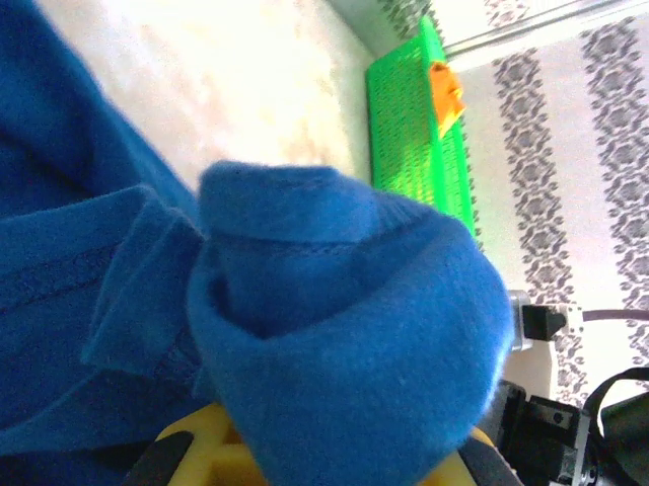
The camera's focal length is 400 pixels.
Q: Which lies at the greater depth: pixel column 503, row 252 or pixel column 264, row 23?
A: Pixel column 503, row 252, it's more distant.
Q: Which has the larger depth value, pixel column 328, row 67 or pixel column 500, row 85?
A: Probably pixel column 500, row 85.
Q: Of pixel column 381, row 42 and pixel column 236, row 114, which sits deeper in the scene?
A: Pixel column 381, row 42 sits farther back.
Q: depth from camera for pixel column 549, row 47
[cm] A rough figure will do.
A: About 67cm from the camera.
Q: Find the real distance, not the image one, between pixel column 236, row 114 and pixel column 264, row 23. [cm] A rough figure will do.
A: Around 11cm.
